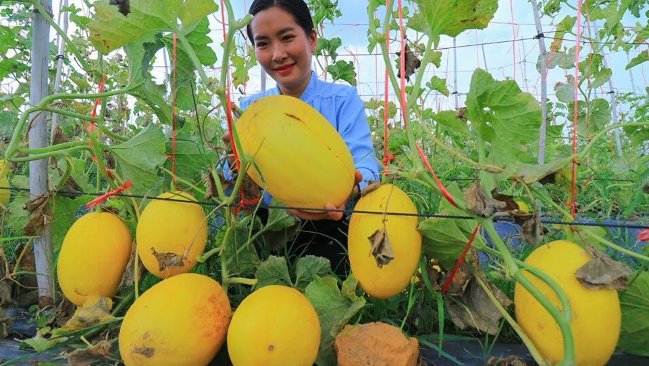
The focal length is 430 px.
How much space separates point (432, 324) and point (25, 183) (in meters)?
1.36

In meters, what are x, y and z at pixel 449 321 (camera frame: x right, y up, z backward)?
(0.30, -0.34, -1.05)

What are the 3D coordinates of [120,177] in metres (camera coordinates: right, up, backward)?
(-0.54, 0.01, -1.16)

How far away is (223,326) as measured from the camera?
836mm

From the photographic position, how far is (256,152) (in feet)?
2.89

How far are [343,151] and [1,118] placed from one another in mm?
1900

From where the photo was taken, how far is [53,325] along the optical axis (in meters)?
1.08

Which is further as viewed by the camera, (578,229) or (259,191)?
(259,191)

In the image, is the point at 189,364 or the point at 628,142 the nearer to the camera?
the point at 189,364

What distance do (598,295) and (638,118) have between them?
3.92 m

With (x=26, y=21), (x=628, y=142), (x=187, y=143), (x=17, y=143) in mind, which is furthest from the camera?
(x=628, y=142)

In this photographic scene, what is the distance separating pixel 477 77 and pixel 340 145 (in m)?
0.31

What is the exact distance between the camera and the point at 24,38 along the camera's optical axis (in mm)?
2413

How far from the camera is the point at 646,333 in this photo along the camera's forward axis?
0.82 m

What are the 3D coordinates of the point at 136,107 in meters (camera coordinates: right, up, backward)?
(-1.63, 0.65, -3.76)

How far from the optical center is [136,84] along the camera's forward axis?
1053 mm

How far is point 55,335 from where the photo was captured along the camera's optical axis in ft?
2.99

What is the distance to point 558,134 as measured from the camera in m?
1.89

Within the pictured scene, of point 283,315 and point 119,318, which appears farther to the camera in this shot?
point 119,318

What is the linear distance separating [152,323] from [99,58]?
744mm

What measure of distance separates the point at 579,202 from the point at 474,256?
1.58 m

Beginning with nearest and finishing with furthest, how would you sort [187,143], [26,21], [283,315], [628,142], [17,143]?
[283,315]
[17,143]
[187,143]
[26,21]
[628,142]

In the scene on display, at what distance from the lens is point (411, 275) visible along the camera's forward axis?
0.88 metres
